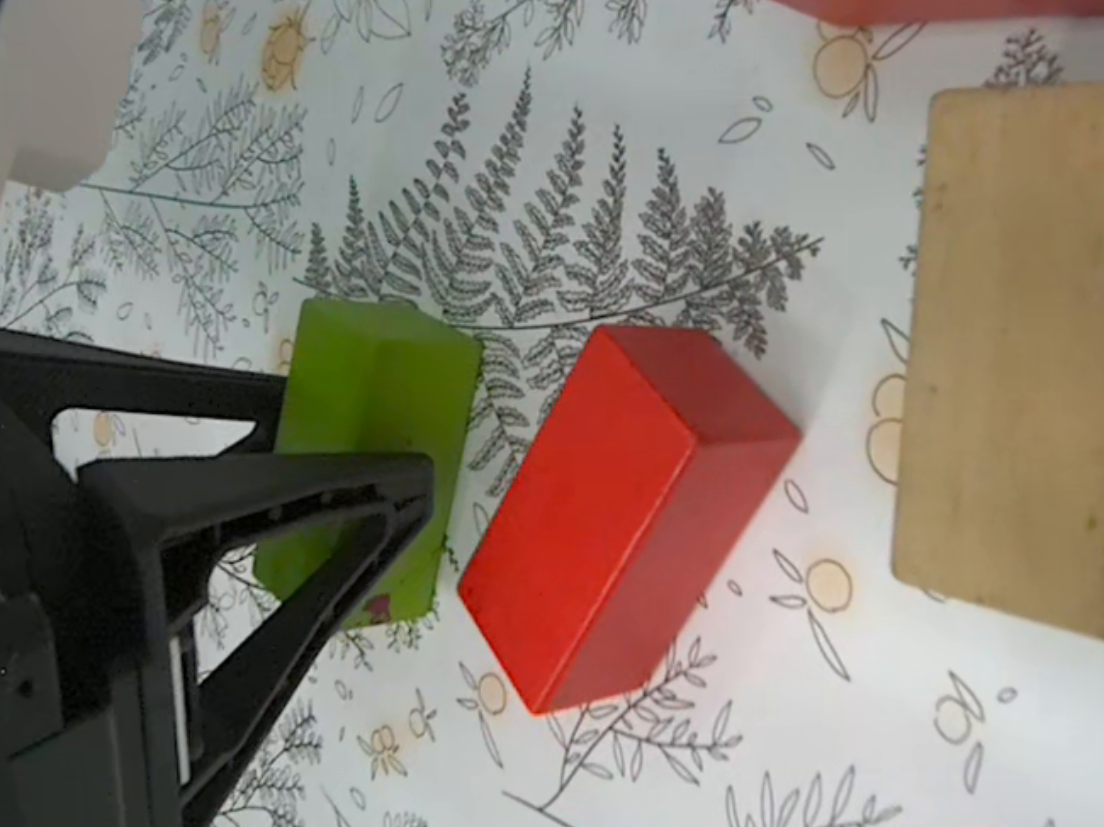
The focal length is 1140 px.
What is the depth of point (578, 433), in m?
0.188
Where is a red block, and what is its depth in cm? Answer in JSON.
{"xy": [620, 515], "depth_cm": 18.1}
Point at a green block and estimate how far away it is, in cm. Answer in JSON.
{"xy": [394, 371], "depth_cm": 23.4}
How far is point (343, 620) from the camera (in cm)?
24.0
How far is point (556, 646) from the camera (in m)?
0.190
